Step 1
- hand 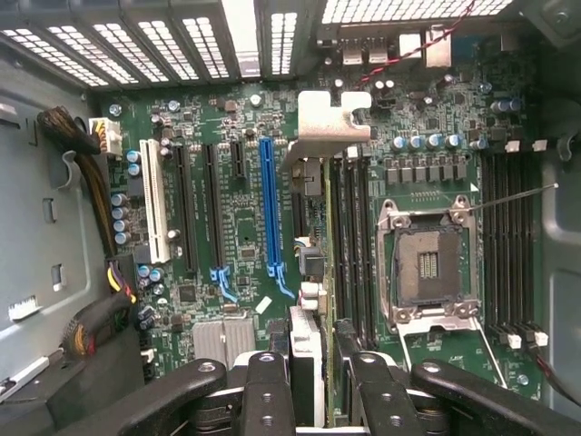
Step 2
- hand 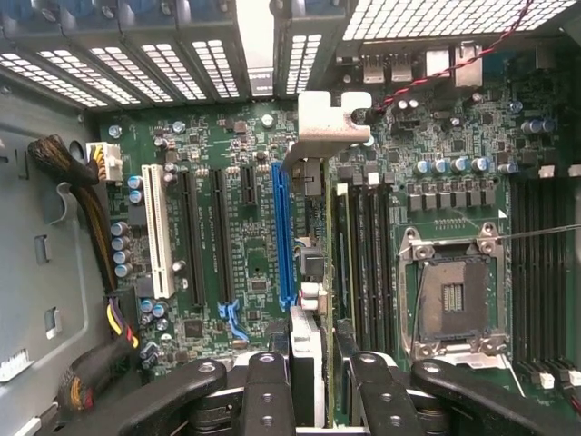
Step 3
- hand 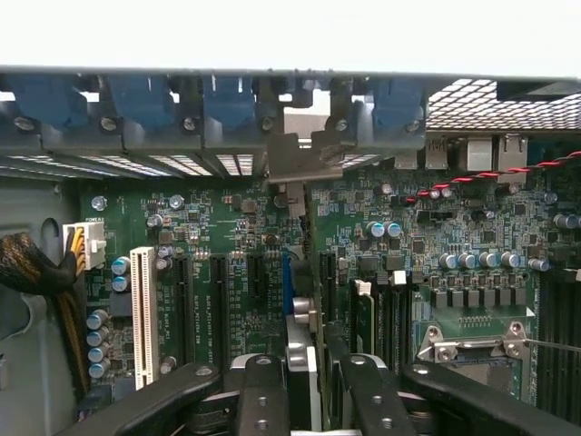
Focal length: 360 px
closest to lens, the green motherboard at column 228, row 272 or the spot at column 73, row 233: spot at column 73, row 233
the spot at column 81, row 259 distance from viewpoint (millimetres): 171
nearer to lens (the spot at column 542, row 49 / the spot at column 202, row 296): spot at column 542, row 49
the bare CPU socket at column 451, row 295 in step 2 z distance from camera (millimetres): 250
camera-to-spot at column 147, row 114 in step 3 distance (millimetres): 83
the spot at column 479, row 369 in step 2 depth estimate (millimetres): 256
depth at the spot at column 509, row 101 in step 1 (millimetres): 260
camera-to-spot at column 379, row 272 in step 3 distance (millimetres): 197
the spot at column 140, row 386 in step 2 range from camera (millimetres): 220
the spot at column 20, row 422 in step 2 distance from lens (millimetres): 156
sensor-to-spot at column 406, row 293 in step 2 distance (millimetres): 248
